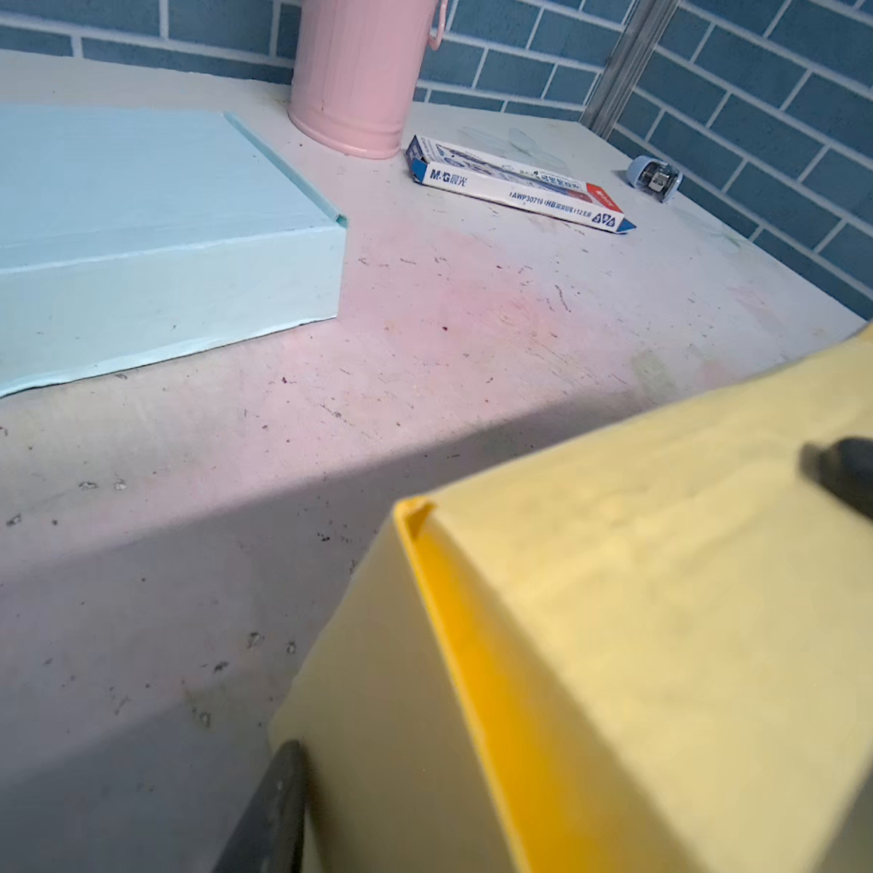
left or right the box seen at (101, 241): Left.
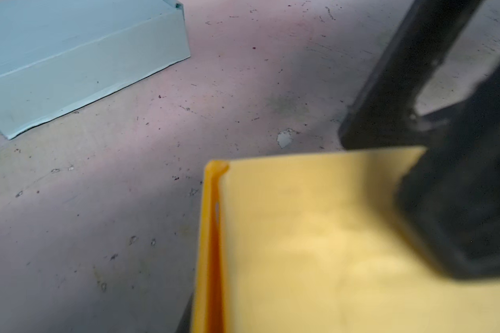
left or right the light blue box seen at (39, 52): Left.
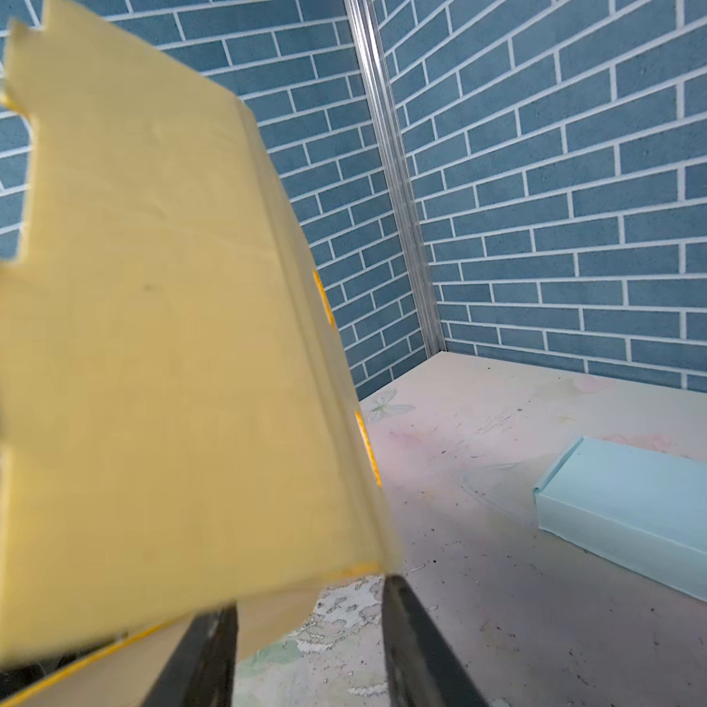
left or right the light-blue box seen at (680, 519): Right.
